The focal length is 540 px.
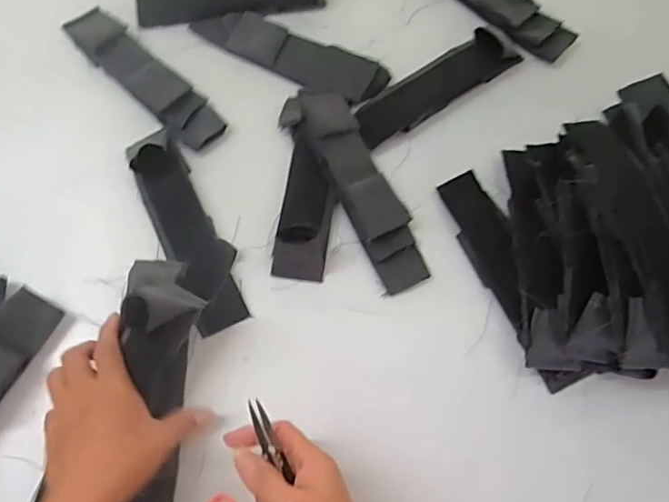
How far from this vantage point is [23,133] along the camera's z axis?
0.575 metres

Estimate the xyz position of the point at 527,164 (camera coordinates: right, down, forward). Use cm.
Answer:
(17.1, -7.8, 49.9)

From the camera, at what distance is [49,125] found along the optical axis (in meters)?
0.586

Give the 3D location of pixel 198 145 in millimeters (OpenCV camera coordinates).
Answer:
(-130, -100, 512)

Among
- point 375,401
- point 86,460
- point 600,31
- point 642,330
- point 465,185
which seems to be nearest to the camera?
point 86,460

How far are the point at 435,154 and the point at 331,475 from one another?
1.018ft

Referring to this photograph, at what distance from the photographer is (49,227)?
59.7 cm

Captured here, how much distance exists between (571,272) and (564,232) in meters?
0.036

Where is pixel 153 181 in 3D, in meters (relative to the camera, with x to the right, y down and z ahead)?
(-0.162, -0.062, 0.474)

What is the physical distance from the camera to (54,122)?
0.589 metres

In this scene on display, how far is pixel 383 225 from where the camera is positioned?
472 mm

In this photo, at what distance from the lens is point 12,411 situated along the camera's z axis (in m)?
0.416

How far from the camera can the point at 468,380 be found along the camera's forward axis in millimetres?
453

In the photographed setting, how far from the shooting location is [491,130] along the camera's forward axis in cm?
53.7

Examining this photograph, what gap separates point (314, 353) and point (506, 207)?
0.214m

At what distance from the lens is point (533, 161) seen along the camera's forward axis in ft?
1.617

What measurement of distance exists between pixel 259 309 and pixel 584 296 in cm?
25.9

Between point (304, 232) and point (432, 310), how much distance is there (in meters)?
0.131

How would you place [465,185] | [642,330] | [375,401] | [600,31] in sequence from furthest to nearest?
1. [600,31]
2. [465,185]
3. [375,401]
4. [642,330]

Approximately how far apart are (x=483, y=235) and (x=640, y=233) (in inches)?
4.63

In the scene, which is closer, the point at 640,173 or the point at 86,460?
the point at 86,460

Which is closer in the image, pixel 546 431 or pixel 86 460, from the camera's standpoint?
pixel 86 460

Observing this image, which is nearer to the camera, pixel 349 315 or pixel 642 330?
pixel 642 330
